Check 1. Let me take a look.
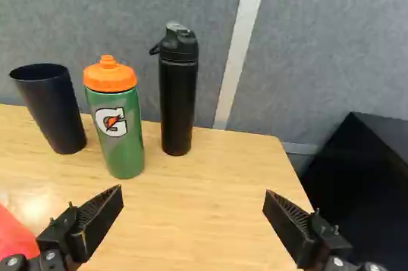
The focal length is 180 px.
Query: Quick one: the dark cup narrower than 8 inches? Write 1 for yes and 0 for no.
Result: 1
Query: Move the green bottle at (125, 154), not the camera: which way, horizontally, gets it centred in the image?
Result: right
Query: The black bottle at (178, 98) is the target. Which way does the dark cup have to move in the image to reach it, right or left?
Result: right
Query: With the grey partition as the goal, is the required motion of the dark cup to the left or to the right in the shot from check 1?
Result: right
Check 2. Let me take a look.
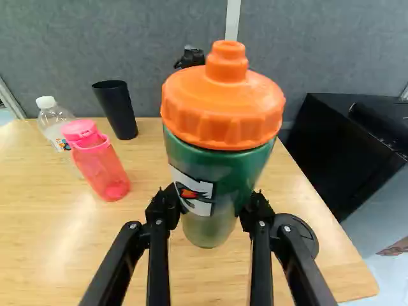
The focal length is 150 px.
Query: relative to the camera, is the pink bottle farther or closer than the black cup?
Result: closer
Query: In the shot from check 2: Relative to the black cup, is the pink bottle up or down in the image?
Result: down
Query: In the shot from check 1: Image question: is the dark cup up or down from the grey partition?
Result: down
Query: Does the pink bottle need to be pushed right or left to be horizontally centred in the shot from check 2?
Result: right
